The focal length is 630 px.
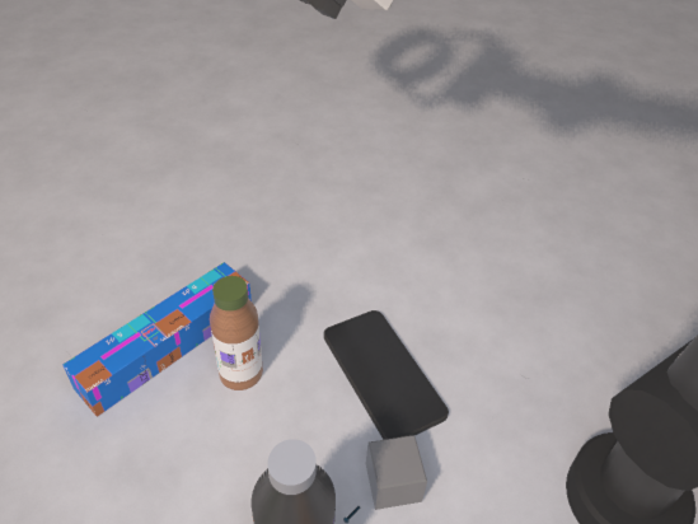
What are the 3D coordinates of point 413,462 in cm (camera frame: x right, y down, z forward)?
(5.5, 16.7, 54.3)

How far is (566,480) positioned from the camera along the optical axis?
0.577m

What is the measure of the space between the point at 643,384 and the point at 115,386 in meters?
0.453

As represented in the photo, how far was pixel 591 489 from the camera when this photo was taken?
1.772ft

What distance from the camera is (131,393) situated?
0.626m

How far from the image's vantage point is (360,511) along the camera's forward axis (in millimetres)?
556

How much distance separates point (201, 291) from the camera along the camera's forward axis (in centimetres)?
66.3

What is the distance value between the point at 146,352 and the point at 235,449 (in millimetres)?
124

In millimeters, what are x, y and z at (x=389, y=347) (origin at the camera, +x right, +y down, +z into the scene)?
(42, 89, 665)

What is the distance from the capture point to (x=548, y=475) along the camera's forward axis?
1.918 feet

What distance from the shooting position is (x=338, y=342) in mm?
667

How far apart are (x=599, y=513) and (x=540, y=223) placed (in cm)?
39.2

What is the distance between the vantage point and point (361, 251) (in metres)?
0.773

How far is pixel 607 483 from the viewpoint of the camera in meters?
0.535

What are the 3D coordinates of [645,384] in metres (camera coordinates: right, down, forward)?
(0.206, 0.085, 0.443)
